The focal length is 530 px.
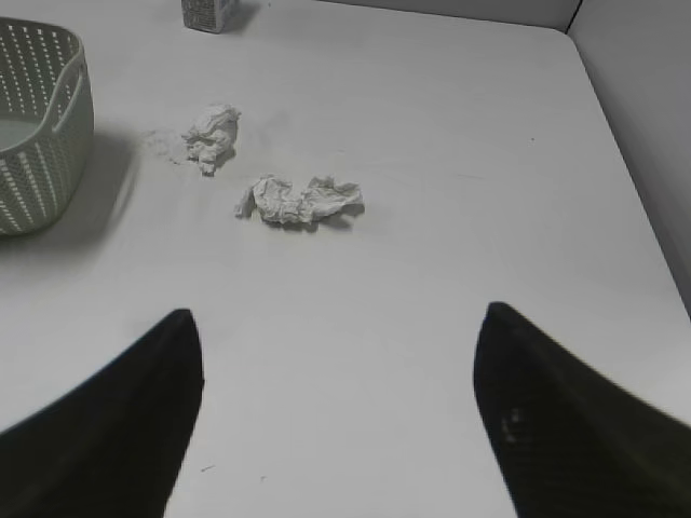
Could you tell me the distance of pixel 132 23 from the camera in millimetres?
559

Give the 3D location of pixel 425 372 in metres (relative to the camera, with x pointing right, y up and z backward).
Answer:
(0.050, -0.086, -0.341)

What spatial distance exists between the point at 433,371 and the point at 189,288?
17.2cm

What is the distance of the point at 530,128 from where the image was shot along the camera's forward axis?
0.515 meters

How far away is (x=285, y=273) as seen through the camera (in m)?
0.378

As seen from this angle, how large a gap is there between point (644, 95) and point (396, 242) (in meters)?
0.298

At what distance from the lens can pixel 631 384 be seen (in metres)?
0.352

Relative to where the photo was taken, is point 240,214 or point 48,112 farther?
point 240,214

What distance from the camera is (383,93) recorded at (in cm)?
52.7

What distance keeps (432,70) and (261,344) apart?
36.0cm

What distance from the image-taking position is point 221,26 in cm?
56.5

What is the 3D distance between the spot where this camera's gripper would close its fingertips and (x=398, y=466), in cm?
21.2

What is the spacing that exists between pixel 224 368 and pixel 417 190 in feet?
0.707

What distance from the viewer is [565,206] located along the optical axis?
1.482 feet

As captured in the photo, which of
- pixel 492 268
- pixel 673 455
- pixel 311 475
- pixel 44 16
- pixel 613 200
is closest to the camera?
pixel 673 455

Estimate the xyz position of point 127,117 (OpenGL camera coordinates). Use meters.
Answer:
(-0.192, 0.107, -0.465)

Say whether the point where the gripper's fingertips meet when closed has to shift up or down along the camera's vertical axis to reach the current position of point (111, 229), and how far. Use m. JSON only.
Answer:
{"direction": "up", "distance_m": 0.033}

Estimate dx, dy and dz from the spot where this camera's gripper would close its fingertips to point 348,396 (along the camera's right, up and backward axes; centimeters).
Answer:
(0.1, -7.1, -20.5)

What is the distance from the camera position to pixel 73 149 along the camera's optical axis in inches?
14.66

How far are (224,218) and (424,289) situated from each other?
16.0cm

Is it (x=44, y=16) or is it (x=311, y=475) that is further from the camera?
(x=44, y=16)

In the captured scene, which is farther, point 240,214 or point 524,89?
point 524,89

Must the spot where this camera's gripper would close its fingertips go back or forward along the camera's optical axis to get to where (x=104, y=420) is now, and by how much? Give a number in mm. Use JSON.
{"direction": "back", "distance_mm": 45}

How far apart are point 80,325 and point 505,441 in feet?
1.005

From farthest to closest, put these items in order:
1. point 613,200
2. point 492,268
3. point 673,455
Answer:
point 613,200 > point 492,268 > point 673,455

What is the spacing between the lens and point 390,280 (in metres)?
0.384

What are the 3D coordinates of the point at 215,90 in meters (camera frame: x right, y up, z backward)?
(-0.125, 0.141, -0.502)
